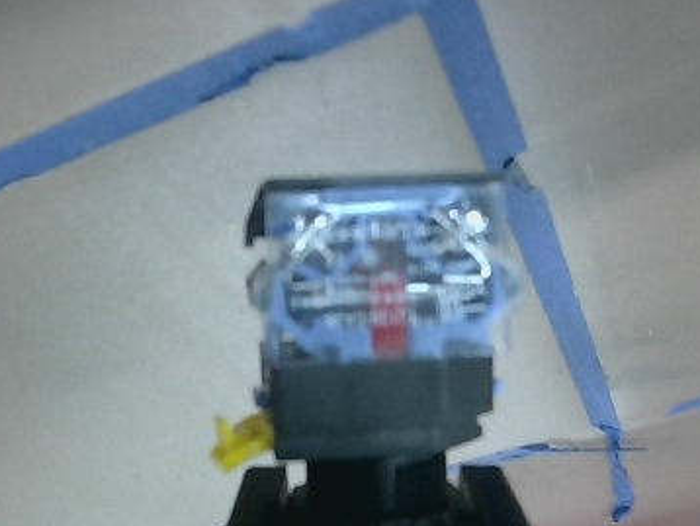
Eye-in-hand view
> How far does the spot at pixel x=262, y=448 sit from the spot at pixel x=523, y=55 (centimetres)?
Around 9.4 cm.
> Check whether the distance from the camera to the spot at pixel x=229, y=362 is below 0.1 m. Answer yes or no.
No
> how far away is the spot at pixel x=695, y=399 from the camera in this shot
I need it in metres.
0.347 m.
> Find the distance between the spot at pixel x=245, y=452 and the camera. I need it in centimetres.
Roughly 12.9 cm.
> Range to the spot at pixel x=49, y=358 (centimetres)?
Somewhere near 24.2 cm.
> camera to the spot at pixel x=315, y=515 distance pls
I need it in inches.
5.1 in.
